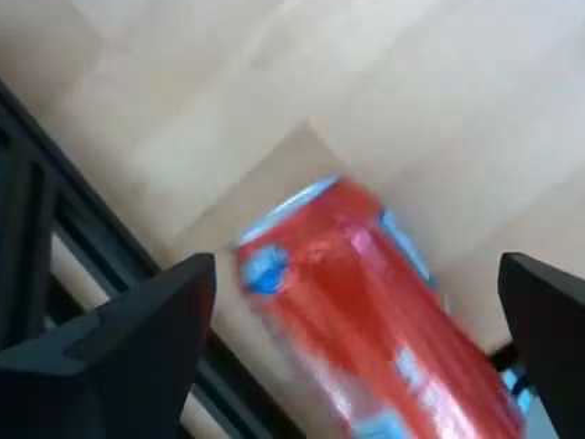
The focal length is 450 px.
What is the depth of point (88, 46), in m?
0.228
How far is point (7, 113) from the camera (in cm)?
21.9
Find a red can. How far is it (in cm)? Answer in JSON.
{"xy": [347, 314], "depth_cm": 16.3}
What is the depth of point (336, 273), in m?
0.163
